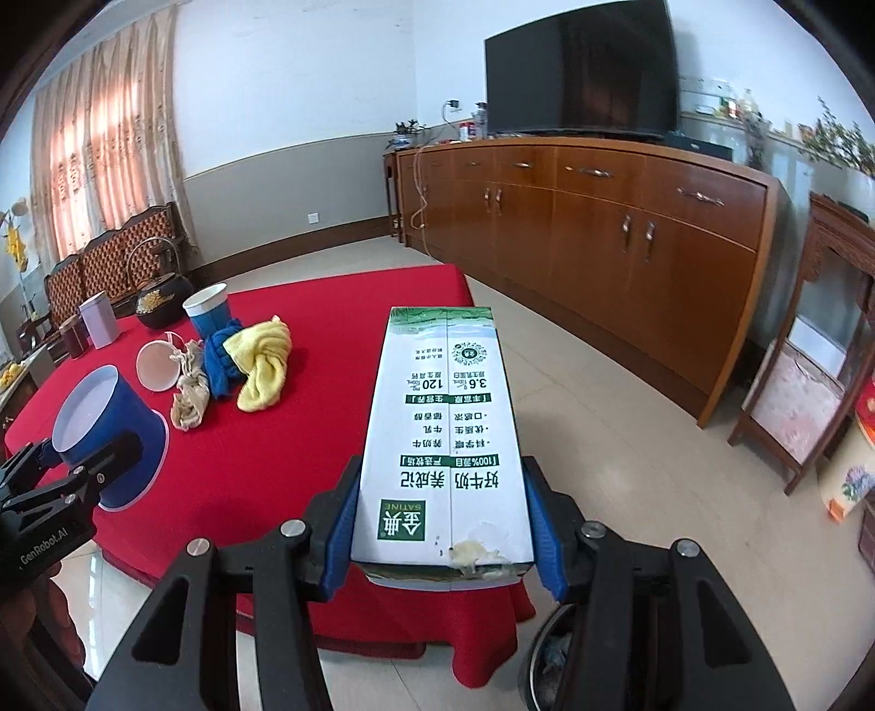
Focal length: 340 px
> Does the width of the green-and-white printed milk carton near (446, 437) fall short of 7 cm?
A) Yes
B) No
A) Yes
> To reach the green-and-white printed milk carton near (446, 437), does the yellow cloth near (262, 363) need to go left or right, judging by the image?
A) left
B) right
B) right
> Is the green-and-white printed milk carton near (446, 437) farther from the camera than the yellow cloth near (262, 363)? Choose farther if so, closer if not.
A) closer
B) farther
A) closer
